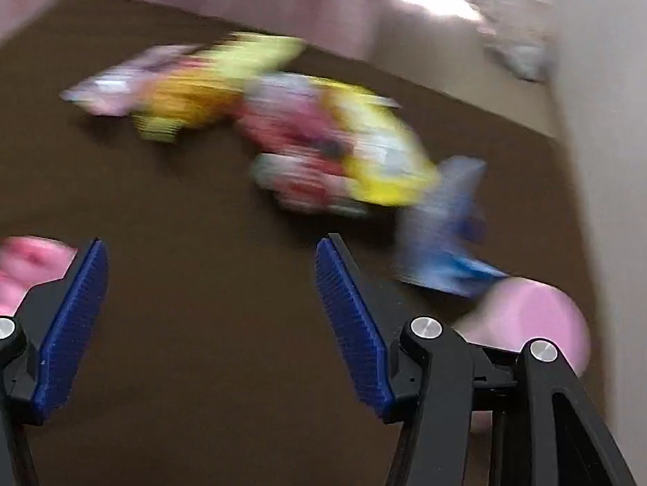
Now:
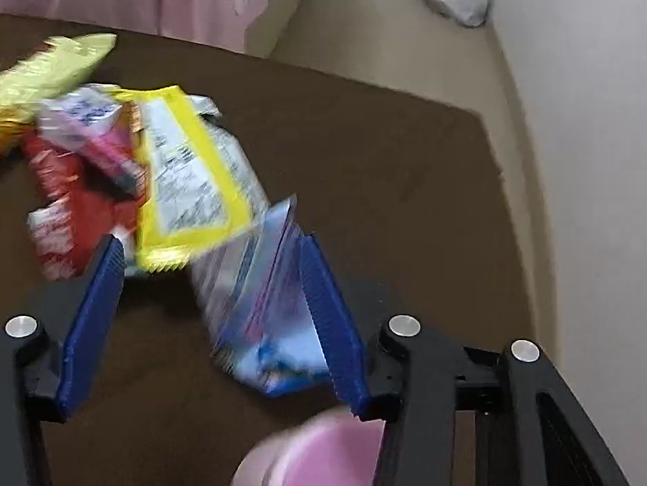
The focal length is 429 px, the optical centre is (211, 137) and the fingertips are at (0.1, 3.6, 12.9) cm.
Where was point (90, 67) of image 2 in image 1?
[289, 59]
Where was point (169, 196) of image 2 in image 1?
[372, 157]
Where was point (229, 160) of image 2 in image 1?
[412, 139]
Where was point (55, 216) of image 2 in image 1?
[295, 158]
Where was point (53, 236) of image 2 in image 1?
[298, 172]
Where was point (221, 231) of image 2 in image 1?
[420, 182]
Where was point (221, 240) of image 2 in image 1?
[422, 188]
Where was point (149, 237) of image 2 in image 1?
[369, 181]
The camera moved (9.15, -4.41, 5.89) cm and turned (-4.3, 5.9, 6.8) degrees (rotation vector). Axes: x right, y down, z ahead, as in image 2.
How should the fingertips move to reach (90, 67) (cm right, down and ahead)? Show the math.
In image 1: (289, 59)
Lens distortion: small
With the camera's turn undone = (289, 59) rotated by (4.3, -5.9, -6.8) degrees = (233, 20)
Disparity in x = 233 - 90 = 143 px
Pixels from centre = 233 - 211 = 22 px
Depth = (focal length * move right - pixels from centre * move ahead) / disparity = (429 * 9.15 - 22 * 5.89) / 143 = (3925.35 - 129.58) / 143 = 3795.77 / 143 = 26.5 cm
Right of the camera ≈ -7.8 cm
Down from the camera ≈ -4.5 cm
From the fingertips = (right, down, depth) - fingertips = (-7.8, -4.5, 26.5) - (0.1, 3.6, 12.9) = (-7.9, -8.1, 13.6) cm
Would closing now pinch that exact spot? no
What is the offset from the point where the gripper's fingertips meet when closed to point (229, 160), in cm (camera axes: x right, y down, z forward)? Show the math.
In image 1: (412, 139)
Lens distortion: too large to triangulate
Depth by eye ≈ 21.1 cm
Right of the camera = (x - centre x) * depth / focal length = (229 - 211) * 21.1 / 429 = 0.9 cm
Down from the camera = (y - centre y) * depth / focal length = (160 - 137) * 21.1 / 429 = 1.1 cm
From the fingertips = (right, down, depth) - fingertips = (0.9, 1.1, 21.1) - (0.1, 3.6, 12.9) = (0.8, -2.5, 8.2) cm
Would closing now pinch that exact spot? no
